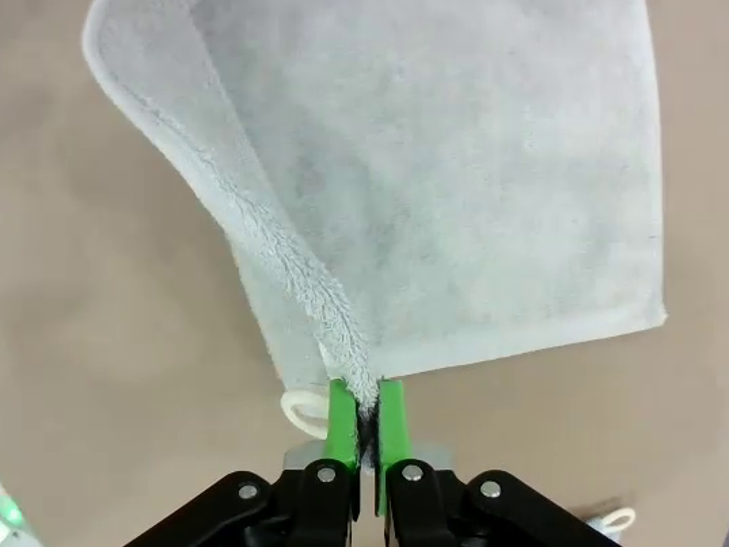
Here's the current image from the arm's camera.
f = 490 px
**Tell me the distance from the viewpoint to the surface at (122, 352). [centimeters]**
25.1cm.

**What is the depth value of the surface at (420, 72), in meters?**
0.222m.

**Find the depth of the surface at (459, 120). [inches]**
9.0in.

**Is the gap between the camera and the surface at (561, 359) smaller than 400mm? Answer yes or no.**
Yes.

